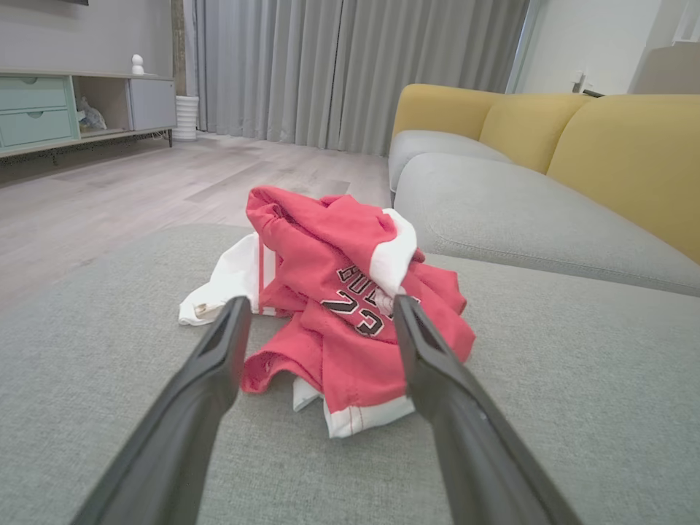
Give the depth of the garment near 348,291 relative to the camera. Answer: 21.7 cm
Camera distance of the spot at pixel 507,352? Answer: 27.9 cm
If I'm looking through this camera, how far away is the spot at pixel 503,60? Answer: 324.2 cm
Now find how far the spot at pixel 143,291 is from the garment near 348,291. Answer: 19.8 cm
What is the depth value of the spot at pixel 632,422? Answer: 23.2 cm
How far away does the spot at pixel 357,432 sit from the point where this was shot? Answer: 18.0 cm
If you measured straight from the spot at pixel 632,422 to the spot at pixel 645,244 with a ruler, what would you get? Answer: 63.1 cm
In this picture, how far from the camera is the spot at pixel 596,298? Answer: 39.1 cm
